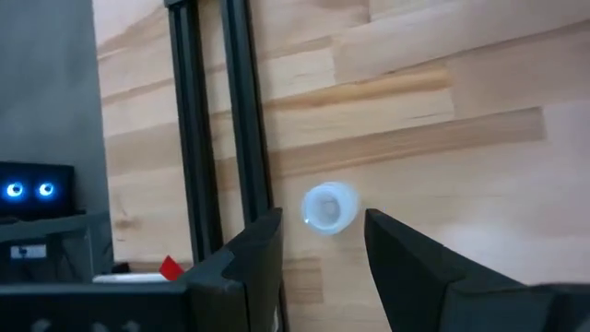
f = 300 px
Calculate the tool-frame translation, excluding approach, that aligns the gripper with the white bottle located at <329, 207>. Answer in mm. right by 10mm, down by 32mm
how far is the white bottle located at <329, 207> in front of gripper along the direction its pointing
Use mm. around 74mm
